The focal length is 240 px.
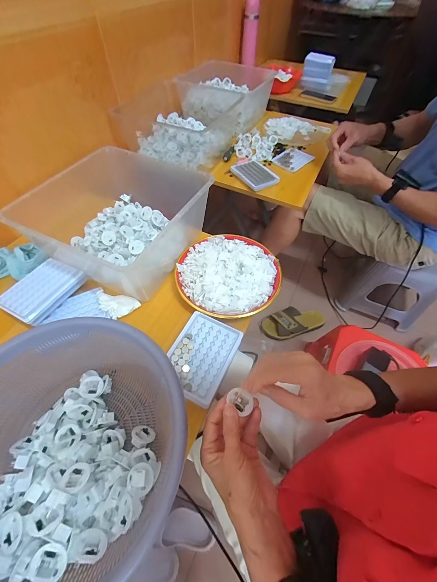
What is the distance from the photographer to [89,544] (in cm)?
25.3

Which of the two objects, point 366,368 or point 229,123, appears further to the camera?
point 229,123

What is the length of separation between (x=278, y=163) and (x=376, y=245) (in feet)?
1.324

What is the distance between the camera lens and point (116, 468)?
0.980 feet

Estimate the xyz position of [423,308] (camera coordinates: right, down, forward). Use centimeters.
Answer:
(75.1, 6.4, 87.7)

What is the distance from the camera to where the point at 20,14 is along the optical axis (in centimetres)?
43.0

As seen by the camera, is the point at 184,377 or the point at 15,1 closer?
the point at 184,377

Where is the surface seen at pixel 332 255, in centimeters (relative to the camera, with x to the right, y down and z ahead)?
(55.5, -17.3, 116.7)

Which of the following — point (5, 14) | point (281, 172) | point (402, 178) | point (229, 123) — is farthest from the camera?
point (229, 123)

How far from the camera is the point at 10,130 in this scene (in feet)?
1.615

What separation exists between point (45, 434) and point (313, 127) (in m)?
1.169

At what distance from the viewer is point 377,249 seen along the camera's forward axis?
0.736 m

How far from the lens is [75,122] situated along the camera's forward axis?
61.7 cm

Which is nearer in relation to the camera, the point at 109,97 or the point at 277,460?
the point at 277,460

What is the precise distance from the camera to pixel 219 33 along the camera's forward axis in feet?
3.102

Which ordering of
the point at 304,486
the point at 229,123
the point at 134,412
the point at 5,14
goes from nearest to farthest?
the point at 304,486
the point at 134,412
the point at 5,14
the point at 229,123

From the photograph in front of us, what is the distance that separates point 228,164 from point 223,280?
1.628 feet

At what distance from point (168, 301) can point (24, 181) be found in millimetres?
446

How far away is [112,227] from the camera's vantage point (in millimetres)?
549

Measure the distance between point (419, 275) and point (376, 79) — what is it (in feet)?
6.871

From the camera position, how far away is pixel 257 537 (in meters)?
0.218

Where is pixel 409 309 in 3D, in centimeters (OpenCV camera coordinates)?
(71.1, 7.0, 89.0)

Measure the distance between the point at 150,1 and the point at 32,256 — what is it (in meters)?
0.766
